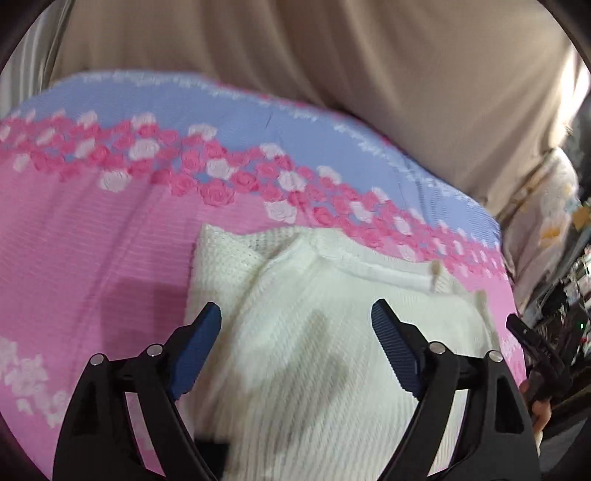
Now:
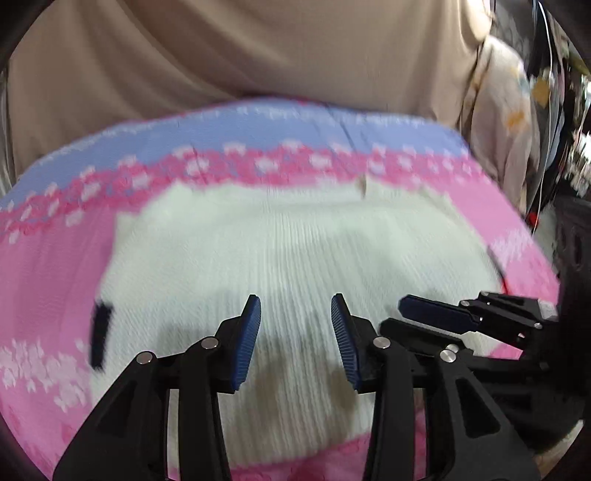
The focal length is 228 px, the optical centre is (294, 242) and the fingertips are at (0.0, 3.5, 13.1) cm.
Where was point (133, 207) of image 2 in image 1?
[208, 205]
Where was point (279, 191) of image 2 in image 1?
[373, 253]
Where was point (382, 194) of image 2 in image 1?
[445, 285]
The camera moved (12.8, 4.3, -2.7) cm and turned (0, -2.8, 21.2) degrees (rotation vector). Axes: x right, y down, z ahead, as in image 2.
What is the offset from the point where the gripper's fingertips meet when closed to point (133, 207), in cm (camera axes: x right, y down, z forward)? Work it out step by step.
Same point in image 1: (208, 205)
Lens distortion: too large to triangulate
Depth by eye ≈ 23.6 cm
Right of the camera ≈ -20.6 cm
Down from the camera ≈ -4.5 cm
Offset = (right, down, depth) - fingertips = (-20.6, -4.5, 23.6) - (0.0, 3.5, 13.1) = (-20.6, -8.0, 10.5) cm
Would closing now pinch that exact spot? no
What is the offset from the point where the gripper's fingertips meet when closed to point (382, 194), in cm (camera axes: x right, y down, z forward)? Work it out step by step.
Same point in image 1: (445, 285)
Lens distortion: too large to triangulate
Depth by eye ≈ 30.0 cm
Right of the camera ≈ 12.4 cm
Down from the camera ≈ -6.8 cm
Offset = (right, down, depth) - fingertips = (12.4, -6.8, 30.0) - (0.0, 3.5, 13.1) = (12.4, -10.3, 16.9) cm
Would closing now pinch that exact spot? no
